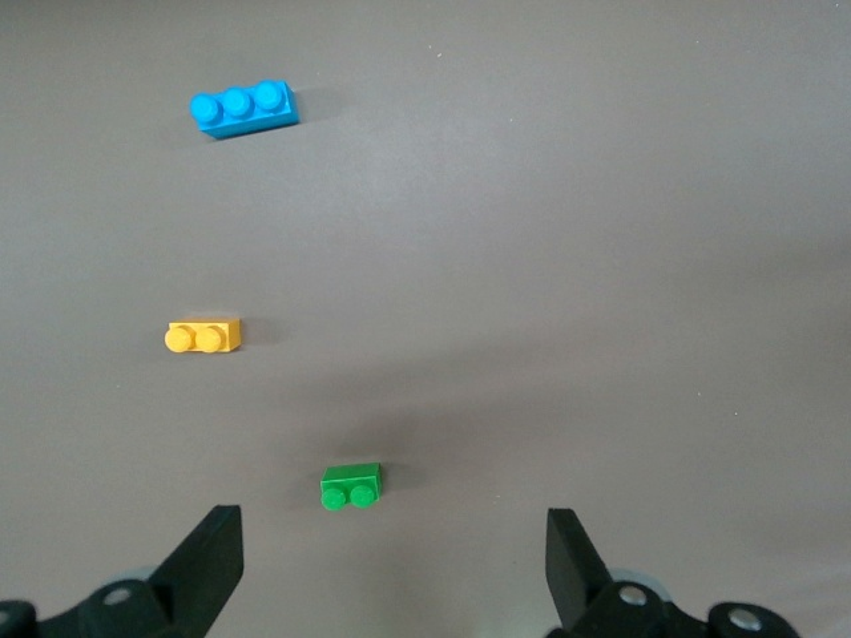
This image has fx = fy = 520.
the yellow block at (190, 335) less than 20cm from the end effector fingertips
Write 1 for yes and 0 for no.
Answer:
0
